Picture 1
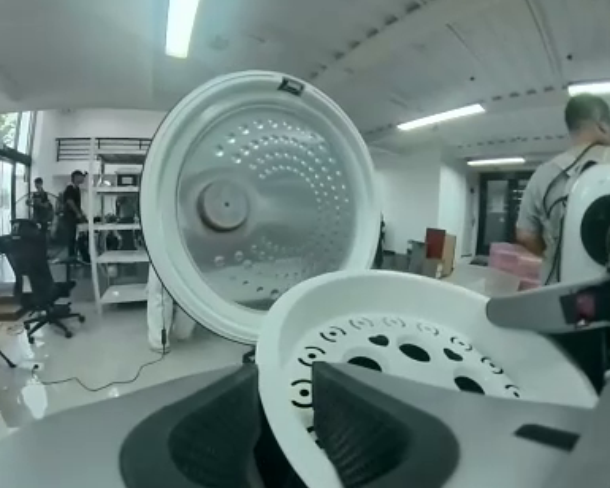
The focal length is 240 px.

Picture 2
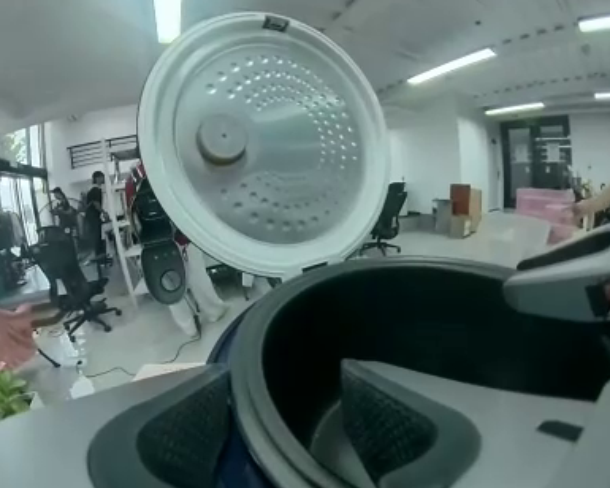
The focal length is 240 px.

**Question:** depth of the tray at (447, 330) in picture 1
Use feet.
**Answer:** 0.6

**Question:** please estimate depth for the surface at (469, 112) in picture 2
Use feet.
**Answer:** 13.9

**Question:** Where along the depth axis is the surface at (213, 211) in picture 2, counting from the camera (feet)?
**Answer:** 0.6

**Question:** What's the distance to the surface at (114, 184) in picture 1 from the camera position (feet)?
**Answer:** 7.4

